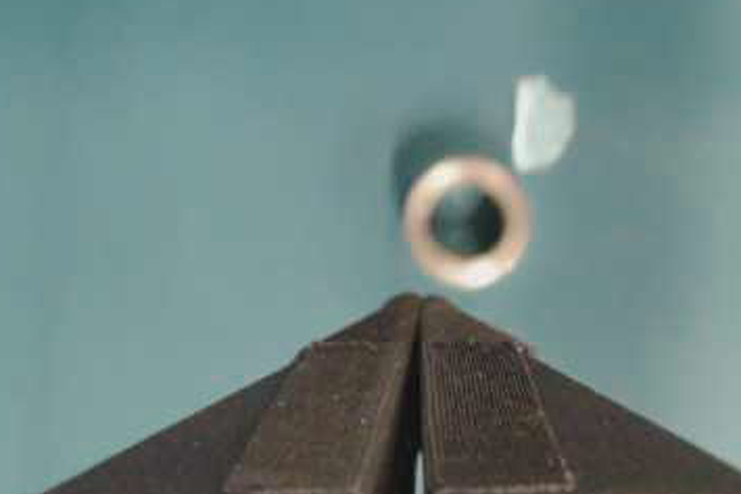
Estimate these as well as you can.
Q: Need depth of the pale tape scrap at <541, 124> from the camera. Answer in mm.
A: I'd estimate 262 millimetres.
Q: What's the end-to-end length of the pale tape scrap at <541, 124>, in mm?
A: Estimated 18 millimetres.
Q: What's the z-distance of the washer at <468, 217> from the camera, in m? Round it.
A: About 0.26 metres.
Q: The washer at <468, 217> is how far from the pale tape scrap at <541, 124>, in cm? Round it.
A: About 2 centimetres.
